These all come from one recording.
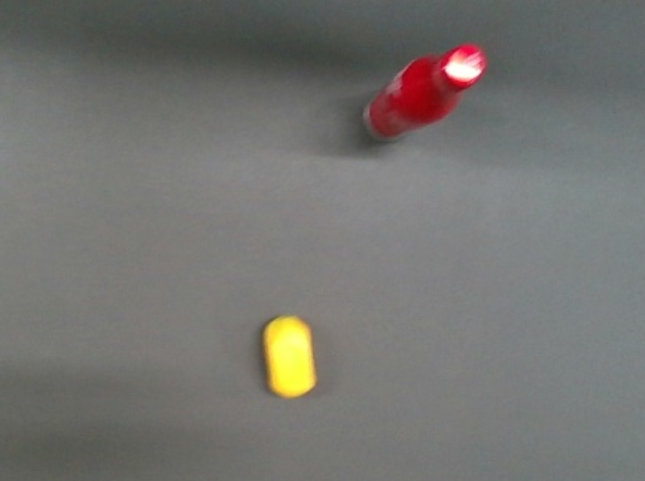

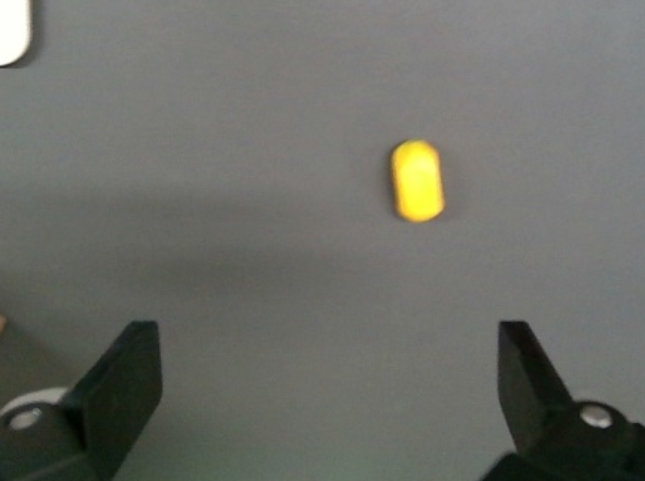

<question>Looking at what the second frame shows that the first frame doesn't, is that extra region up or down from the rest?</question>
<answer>down</answer>
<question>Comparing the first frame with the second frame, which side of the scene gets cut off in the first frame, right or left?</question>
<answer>left</answer>
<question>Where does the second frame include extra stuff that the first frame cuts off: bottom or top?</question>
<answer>bottom</answer>
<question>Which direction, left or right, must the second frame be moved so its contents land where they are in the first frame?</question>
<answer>left</answer>
